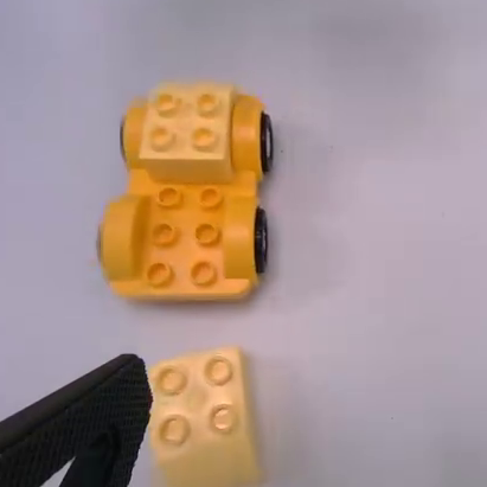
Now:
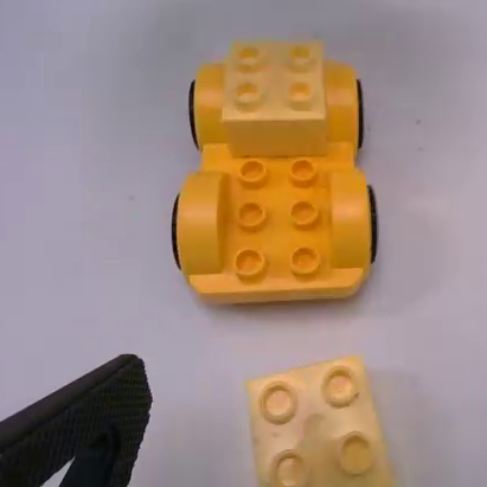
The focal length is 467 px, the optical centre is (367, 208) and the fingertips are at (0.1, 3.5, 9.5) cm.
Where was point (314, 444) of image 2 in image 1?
[193, 411]
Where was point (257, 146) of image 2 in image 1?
[172, 176]
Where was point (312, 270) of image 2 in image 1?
[207, 280]
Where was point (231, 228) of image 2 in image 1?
[146, 244]
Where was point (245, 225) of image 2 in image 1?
[157, 242]
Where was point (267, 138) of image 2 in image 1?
[178, 171]
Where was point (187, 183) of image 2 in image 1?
[109, 209]
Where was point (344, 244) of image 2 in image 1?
[232, 261]
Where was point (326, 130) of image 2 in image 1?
[229, 164]
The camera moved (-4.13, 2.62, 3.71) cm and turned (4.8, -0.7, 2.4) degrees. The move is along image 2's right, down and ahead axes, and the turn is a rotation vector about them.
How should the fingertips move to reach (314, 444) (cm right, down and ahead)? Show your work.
In image 1: (193, 411)
Lens distortion: small
With the camera's turn undone = (193, 411) rotated by (-4.8, 0.7, -2.4) degrees = (202, 466)
Shift in x = 202 - 314 = -112 px
Pixels from centre = 202 - 367 = -165 px
Depth = (focal length * move right - pixels from centre * move ahead) / shift = (467 * (-4.13) - (-165) * 3.71) / (-112) = (-1928.71 - (-612.15)) / (-112) = -1316.56 / (-112) = 11.8 cm
Right of the camera = (x - centre x) * depth / focal length = (314 - 367) * 11.8 / 467 = -1.3 cm
Down from the camera = (y - centre y) * depth / focal length = (444 - 208) * 11.8 / 467 = 6.0 cm
From the fingertips = (right, down, depth) - fingertips = (-1.3, 6.0, 11.8) - (0.1, 3.5, 9.5) = (-1.4, 2.5, 2.3) cm
Would the fingertips close on that exact spot? no
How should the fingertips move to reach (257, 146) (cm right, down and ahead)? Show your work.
In image 1: (172, 176)
Lens distortion: small
With the camera's turn undone = (172, 176) rotated by (-4.8, 0.7, -2.4) degrees = (179, 223)
Shift in x = 179 - 257 = -78 px
Pixels from centre = 179 - 367 = -188 px
Depth = (focal length * move right - pixels from centre * move ahead) / shift = (467 * (-4.13) - (-188) * 3.71) / (-78) = (-1928.71 - (-697.48)) / (-78) = -1231.23 / (-78) = 15.8 cm
Right of the camera = (x - centre x) * depth / focal length = (257 - 367) * 15.8 / 467 = -3.7 cm
Down from the camera = (y - centre y) * depth / focal length = (146 - 208) * 15.8 / 467 = -2.1 cm
From the fingertips = (right, down, depth) - fingertips = (-3.7, -2.1, 15.8) - (0.1, 3.5, 9.5) = (-3.8, -5.6, 6.3) cm
Would the fingertips close on that exact spot? no
